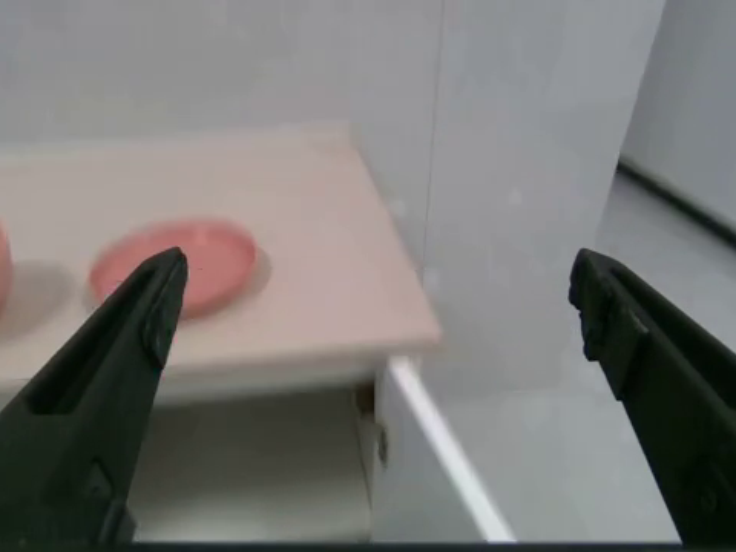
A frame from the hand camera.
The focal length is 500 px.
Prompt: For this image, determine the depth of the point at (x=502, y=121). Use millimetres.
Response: 966 mm

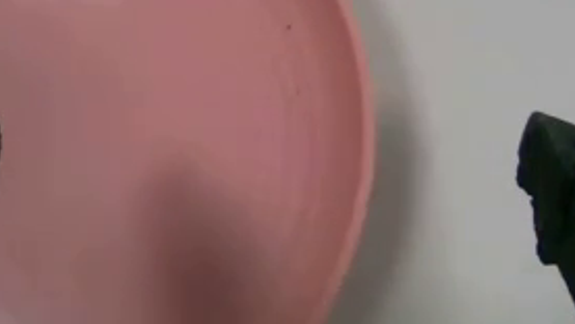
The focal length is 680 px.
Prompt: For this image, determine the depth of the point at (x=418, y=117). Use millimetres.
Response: 166 mm

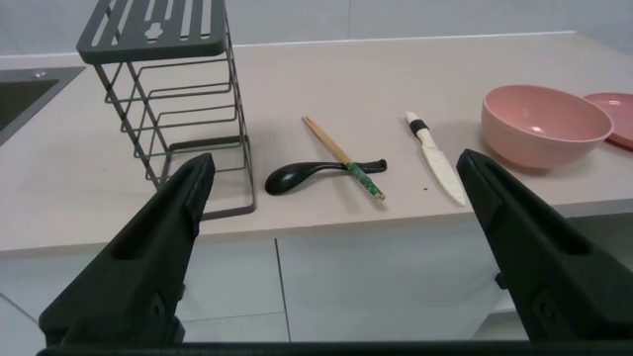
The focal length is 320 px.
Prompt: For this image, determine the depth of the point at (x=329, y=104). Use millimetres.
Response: 572 mm

